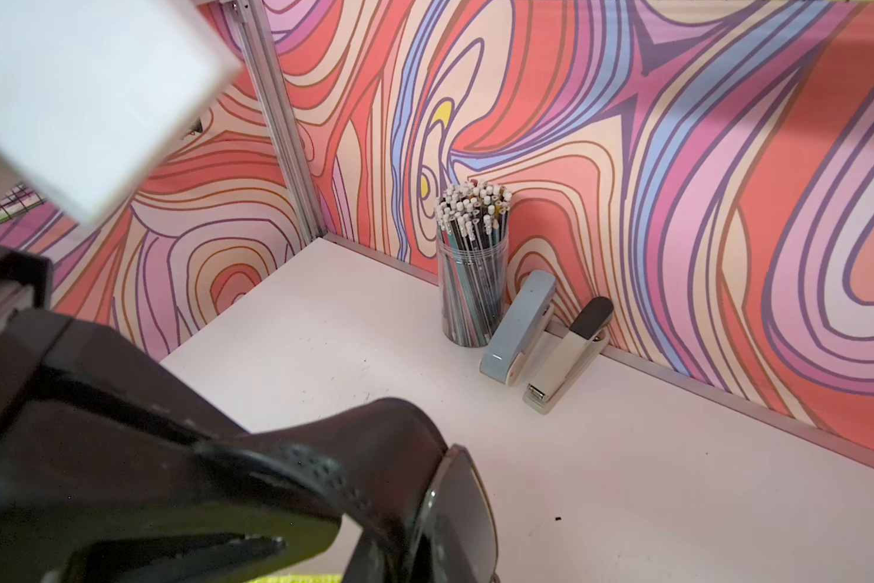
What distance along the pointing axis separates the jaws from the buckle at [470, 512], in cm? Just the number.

1.9

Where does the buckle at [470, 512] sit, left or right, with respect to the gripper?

right

